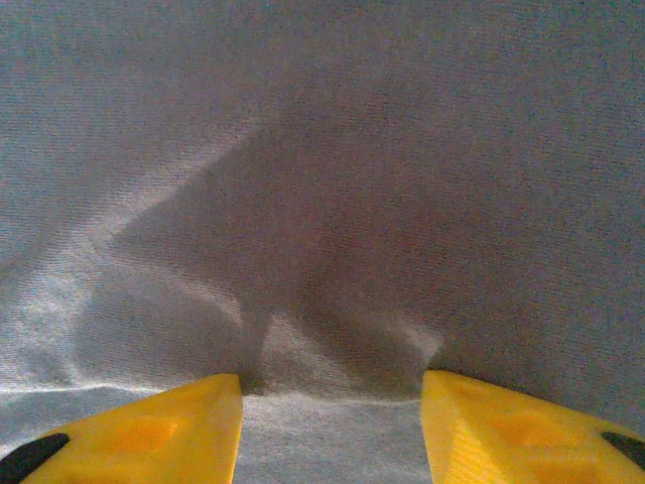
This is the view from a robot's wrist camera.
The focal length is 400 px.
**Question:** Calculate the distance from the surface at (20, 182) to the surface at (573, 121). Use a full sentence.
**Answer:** The actual distance between the surface at (20, 182) and the surface at (573, 121) is close to 13.5 cm.

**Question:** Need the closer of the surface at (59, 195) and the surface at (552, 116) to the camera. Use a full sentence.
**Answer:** Of the surface at (59, 195) and the surface at (552, 116), the one in front from the camera's view is the surface at (552, 116).

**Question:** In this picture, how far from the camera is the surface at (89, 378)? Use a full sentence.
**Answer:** The picture puts the surface at (89, 378) at a depth of 11.8 cm.

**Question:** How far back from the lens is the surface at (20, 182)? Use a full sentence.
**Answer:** The depth of the surface at (20, 182) is 10.6 cm.

